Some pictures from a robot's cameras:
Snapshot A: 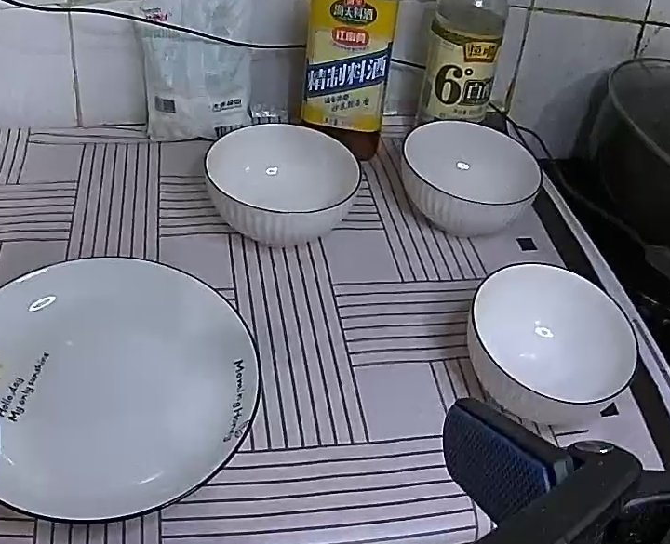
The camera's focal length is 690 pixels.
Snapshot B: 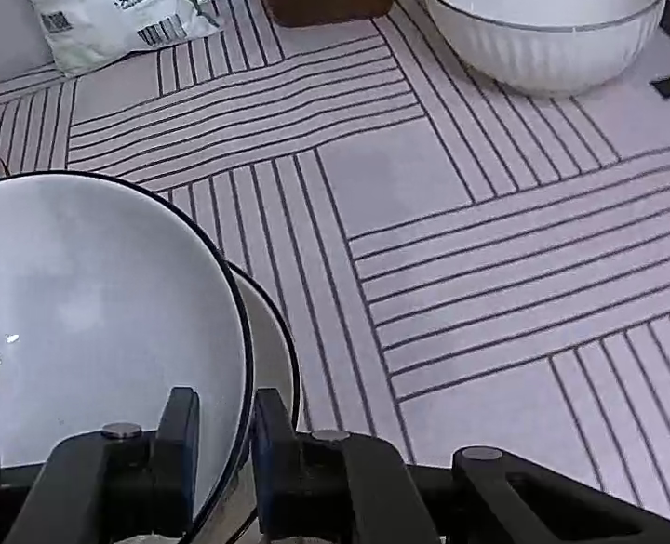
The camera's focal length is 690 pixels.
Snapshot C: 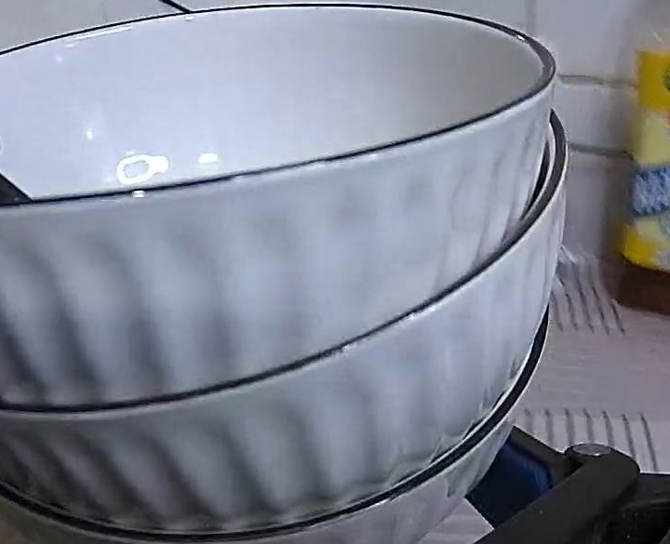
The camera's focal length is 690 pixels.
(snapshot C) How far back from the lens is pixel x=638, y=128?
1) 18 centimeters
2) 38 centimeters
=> 2
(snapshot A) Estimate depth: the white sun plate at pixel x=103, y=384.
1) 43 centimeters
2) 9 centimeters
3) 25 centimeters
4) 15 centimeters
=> 1
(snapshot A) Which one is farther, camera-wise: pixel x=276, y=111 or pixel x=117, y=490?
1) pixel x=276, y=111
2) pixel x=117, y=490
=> 1
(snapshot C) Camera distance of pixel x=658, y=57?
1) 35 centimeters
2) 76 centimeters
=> 1
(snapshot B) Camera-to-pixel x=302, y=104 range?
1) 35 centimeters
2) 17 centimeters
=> 1
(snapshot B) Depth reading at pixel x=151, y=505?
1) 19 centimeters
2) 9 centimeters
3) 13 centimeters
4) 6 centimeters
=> 2
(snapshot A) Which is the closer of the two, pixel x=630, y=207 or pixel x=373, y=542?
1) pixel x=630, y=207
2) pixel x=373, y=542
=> 2
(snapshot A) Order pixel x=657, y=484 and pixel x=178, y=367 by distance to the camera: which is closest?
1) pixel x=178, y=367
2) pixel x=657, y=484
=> 2
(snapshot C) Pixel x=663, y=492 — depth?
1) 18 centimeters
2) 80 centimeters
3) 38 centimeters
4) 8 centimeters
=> 4
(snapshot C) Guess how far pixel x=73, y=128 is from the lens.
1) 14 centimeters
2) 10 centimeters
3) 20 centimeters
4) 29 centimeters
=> 1
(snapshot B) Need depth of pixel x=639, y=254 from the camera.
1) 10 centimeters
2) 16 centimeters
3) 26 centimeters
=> 3
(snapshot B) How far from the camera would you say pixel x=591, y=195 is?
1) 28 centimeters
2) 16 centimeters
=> 1
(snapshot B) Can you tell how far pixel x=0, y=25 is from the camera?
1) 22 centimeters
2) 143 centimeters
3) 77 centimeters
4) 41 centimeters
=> 4
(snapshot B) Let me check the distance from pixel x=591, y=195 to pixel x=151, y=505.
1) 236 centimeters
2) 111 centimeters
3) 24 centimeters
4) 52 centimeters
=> 3
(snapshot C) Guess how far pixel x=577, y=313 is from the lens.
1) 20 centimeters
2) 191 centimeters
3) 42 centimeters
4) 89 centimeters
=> 3
